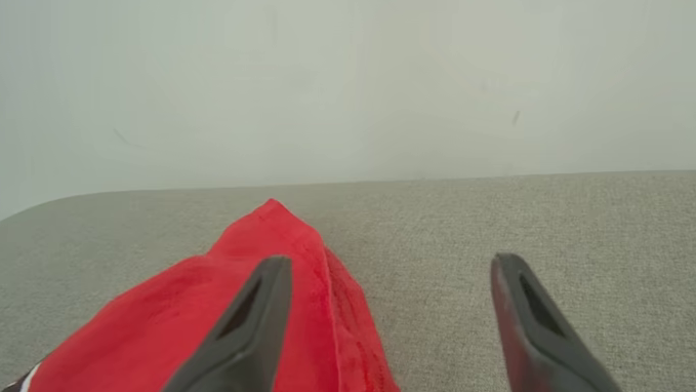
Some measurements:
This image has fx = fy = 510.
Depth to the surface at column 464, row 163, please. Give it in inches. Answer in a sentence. The surface at column 464, row 163 lies at roughly 21.9 in from the camera.
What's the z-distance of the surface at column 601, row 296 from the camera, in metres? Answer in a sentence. The surface at column 601, row 296 has a depth from the camera of 0.228 m.
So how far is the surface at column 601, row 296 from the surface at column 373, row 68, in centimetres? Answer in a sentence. The estimated distance from the surface at column 373, row 68 to the surface at column 601, row 296 is 38.7 cm.
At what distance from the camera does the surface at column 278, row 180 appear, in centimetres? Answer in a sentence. The surface at column 278, row 180 appears at a camera distance of 66.8 cm.
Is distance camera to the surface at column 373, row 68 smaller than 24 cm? No.
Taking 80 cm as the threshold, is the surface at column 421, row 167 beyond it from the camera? No.
